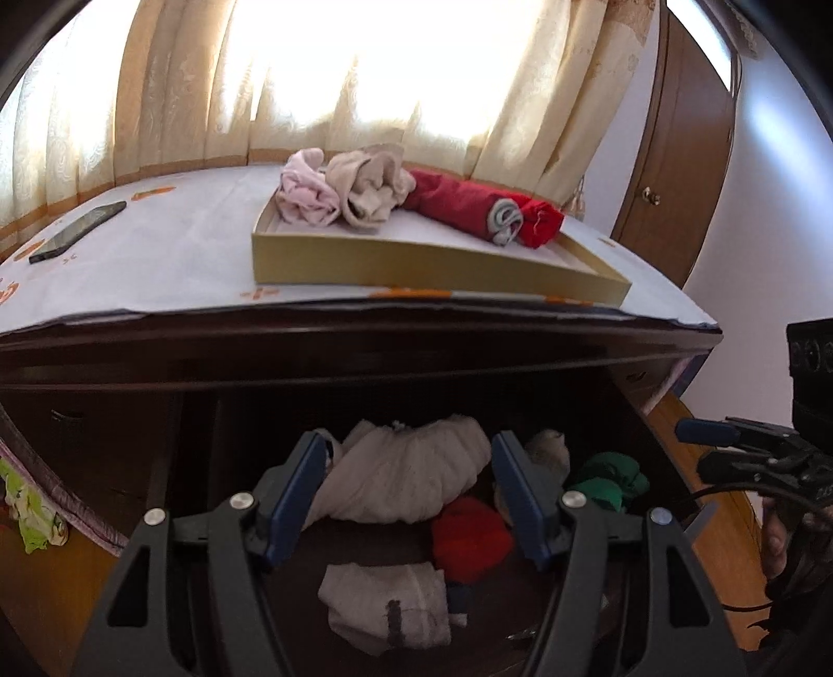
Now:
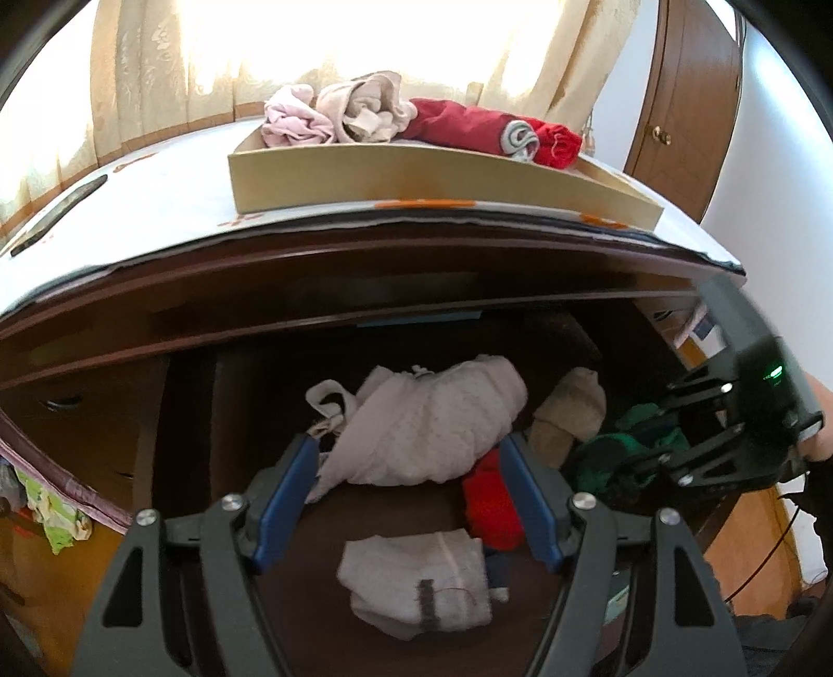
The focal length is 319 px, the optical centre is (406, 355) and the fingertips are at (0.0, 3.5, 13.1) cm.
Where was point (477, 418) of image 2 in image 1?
[446, 469]
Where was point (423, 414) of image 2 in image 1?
[399, 463]
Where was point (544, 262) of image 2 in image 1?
[510, 340]
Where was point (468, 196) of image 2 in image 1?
[446, 286]
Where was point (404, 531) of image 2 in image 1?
[377, 562]
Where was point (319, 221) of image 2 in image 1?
[323, 303]
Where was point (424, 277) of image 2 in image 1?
[405, 351]
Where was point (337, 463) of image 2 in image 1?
[322, 500]
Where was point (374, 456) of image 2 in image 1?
[355, 497]
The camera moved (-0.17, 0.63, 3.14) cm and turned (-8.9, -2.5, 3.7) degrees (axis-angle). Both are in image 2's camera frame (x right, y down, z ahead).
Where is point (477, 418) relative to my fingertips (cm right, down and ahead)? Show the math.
In image 1: (446, 469)
Lens distortion: small
Corrected for the turn = (446, 469) rotated by (8.9, 2.5, -3.7) degrees = (464, 413)
Parallax in x = 464 - 477 = -13 px
Pixels from centre = 464 - 406 = 58 px
Depth = (focal length · move right - pixels from centre · move ahead) / parallax = (319 · (-0.17) - 58 · 3.14) / (-13) = (-54.23 - 182.12) / (-13) = -236.35 / (-13) = 18.2 cm
Right of the camera ≈ 4.2 cm
Down from the camera ≈ 3.7 cm
From the fingertips = (right, down, depth) - fingertips = (4.2, 3.7, 18.2) - (0.0, 3.5, 13.1) = (4.2, 0.2, 5.1) cm
Would closing now pinch that exact spot? no
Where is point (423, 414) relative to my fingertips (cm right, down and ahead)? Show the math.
In image 1: (399, 463)
Lens distortion: small
Corrected for the turn = (399, 463) rotated by (8.9, 2.5, -3.7) degrees = (418, 410)
Parallax in x = 418 - 423 = -5 px, too small to triangulate
Depth ≈ 16.9 cm
Right of the camera = (x - centre x) · depth / focal length = (423 - 406) · 16.9 / 319 = 0.9 cm
Down from the camera = (y - centre y) · depth / focal length = (414 - 355) · 16.9 / 319 = 3.1 cm
From the fingertips = (right, down, depth) - fingertips = (0.9, 3.1, 16.9) - (0.0, 3.5, 13.1) = (0.9, -0.4, 3.8) cm
Would closing now pinch that exact spot? no
